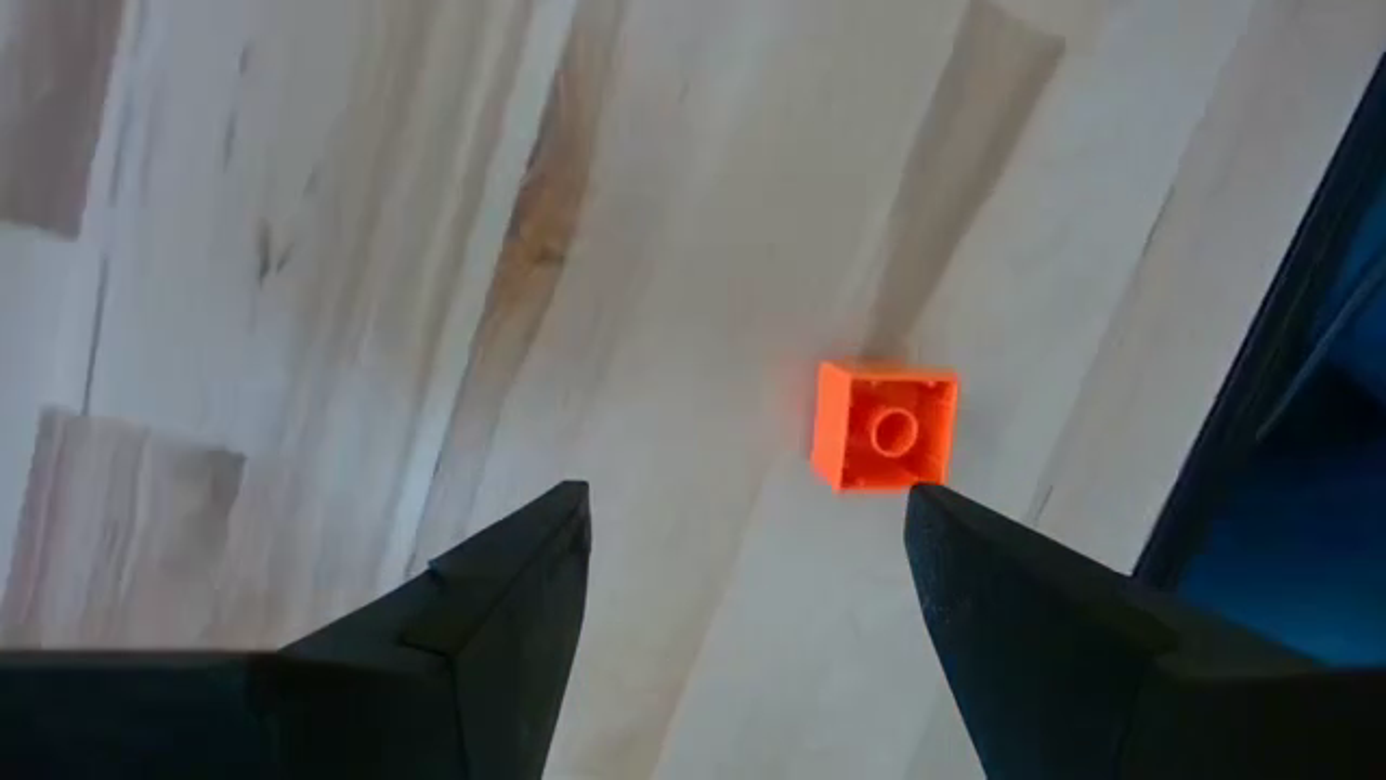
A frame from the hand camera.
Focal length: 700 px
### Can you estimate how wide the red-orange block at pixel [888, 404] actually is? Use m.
0.036

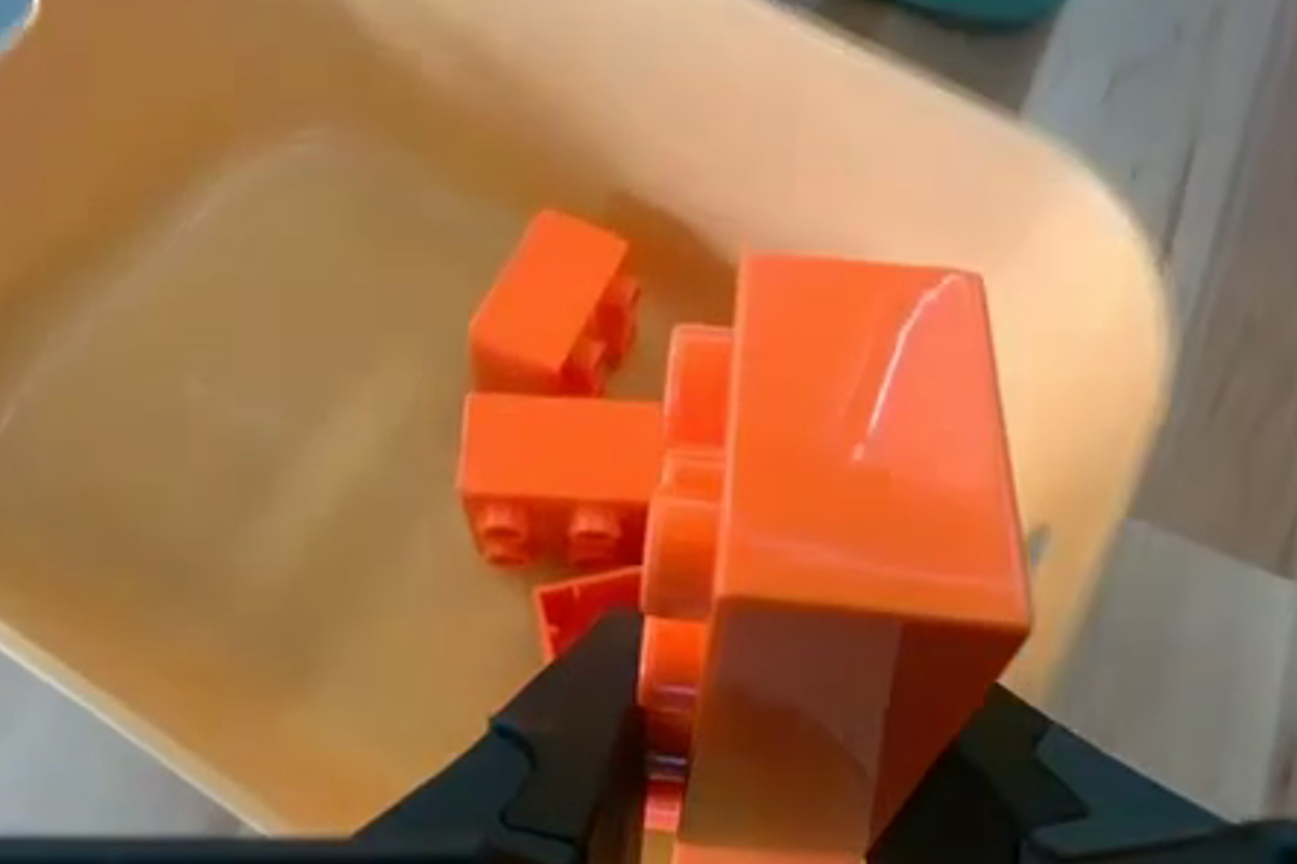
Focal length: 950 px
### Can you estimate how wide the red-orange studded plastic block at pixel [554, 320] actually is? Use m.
0.030

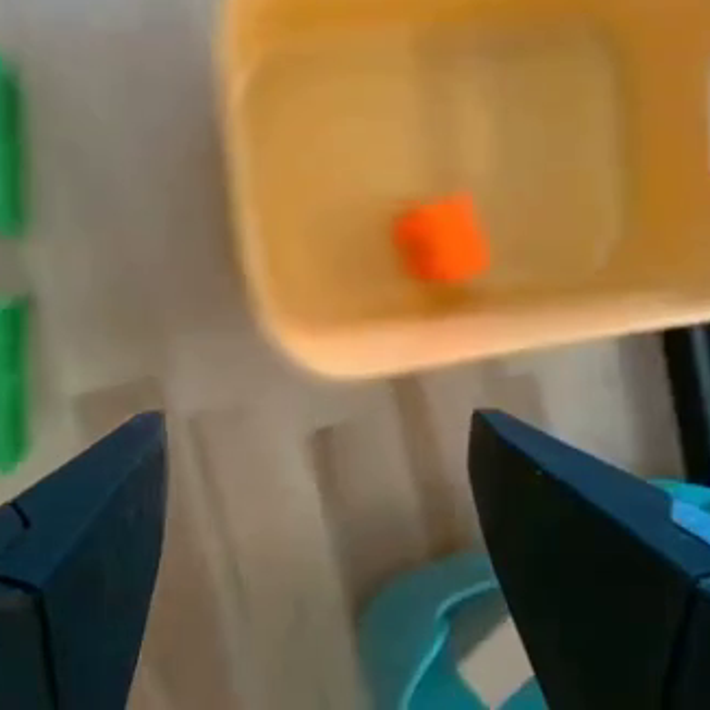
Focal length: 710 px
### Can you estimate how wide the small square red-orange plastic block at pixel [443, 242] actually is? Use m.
0.036

